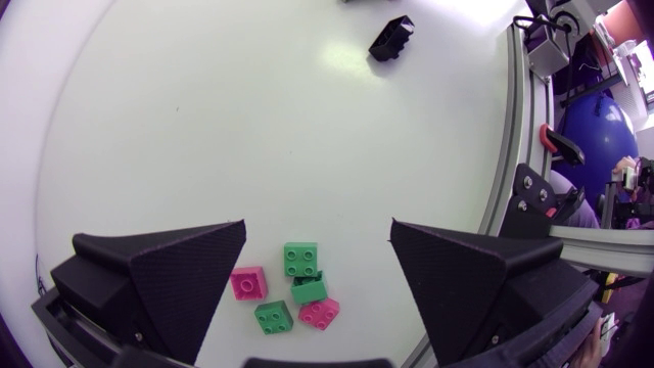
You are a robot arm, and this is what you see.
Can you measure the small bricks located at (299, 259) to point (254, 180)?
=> 0.093 meters
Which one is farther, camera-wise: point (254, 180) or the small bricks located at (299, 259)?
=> point (254, 180)
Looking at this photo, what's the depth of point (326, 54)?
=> 0.251 meters
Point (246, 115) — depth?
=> 0.246 meters
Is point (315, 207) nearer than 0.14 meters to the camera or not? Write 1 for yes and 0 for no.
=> 0
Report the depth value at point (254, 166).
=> 0.239 meters
